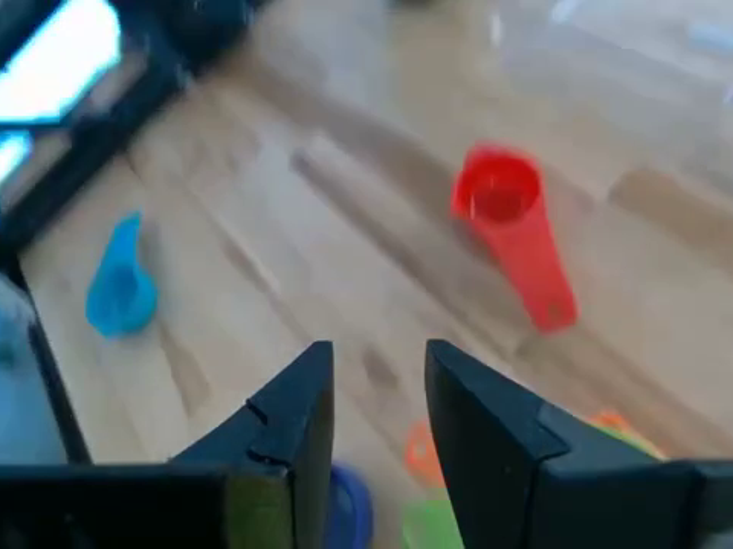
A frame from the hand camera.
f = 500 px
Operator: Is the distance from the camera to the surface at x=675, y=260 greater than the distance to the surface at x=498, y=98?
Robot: no
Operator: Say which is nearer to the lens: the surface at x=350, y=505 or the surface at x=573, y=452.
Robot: surface at x=573, y=452
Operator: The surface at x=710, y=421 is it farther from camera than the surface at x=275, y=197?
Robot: no
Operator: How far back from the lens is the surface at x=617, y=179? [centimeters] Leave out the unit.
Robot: 35.6
